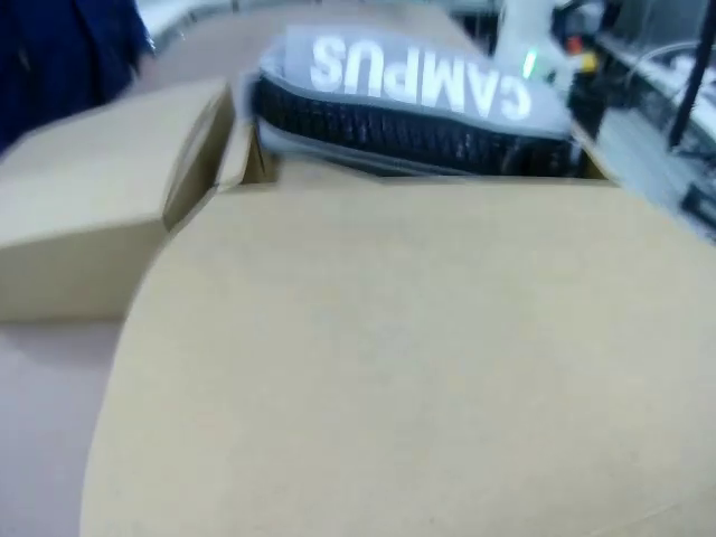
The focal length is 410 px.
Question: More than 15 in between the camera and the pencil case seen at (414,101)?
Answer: no

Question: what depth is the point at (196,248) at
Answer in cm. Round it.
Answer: 15 cm

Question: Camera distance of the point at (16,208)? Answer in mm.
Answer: 210 mm

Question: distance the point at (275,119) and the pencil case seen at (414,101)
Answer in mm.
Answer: 82 mm

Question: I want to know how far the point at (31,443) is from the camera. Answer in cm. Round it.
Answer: 19 cm

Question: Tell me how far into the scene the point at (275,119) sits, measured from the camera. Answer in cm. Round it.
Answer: 22 cm

